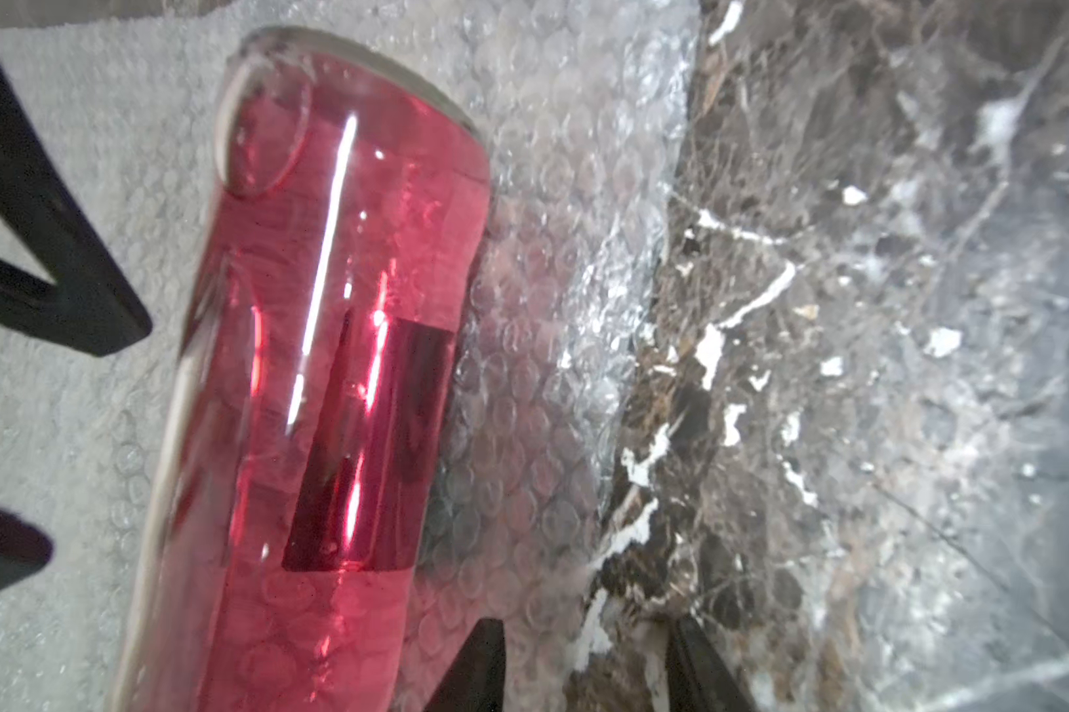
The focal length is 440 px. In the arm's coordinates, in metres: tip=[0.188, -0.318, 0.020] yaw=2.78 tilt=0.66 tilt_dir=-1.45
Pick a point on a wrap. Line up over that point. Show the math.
Wrap: at (560, 273)
Where the gripper would land: (601, 624)
Error right in the image ≈ -0.009 m
Error up in the image ≈ 0.080 m
Image right, in the arm's axes = (cos(yaw), sin(yaw)) = (cos(2.78), sin(2.78)) = (-0.935, 0.354)
Image up, in the arm's axes = (-sin(yaw), cos(yaw)) = (-0.354, -0.935)
Move = error right * image right + error up * image up = -0.009 * (-0.935, 0.354) + 0.080 * (-0.354, -0.935) = (-0.020, -0.078) m
Target = tip + move = (0.188, -0.318) + (-0.020, -0.078) = (0.168, -0.396) m
Length of the move = sqrt((-0.020)^2 + (-0.078)^2) = 0.081 m
Lined up to begin with (within 0.02 m)? 0.081 >= 0.02, so no
